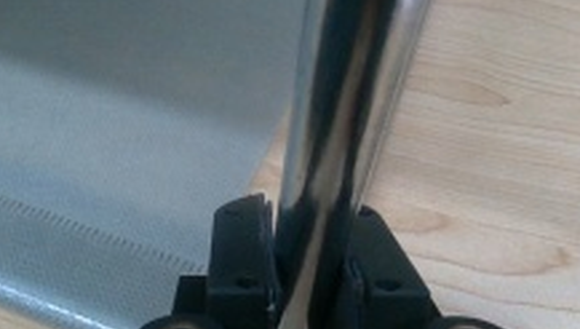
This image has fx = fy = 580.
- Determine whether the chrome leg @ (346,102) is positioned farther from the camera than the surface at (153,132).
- no
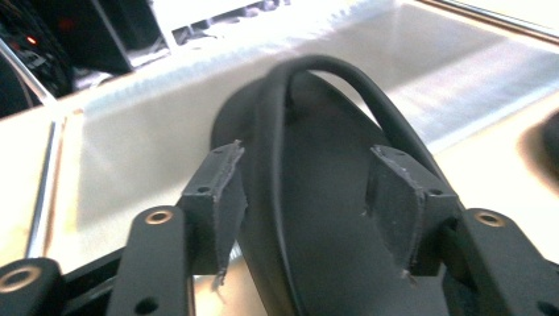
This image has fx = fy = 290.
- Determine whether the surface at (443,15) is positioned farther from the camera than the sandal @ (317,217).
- yes
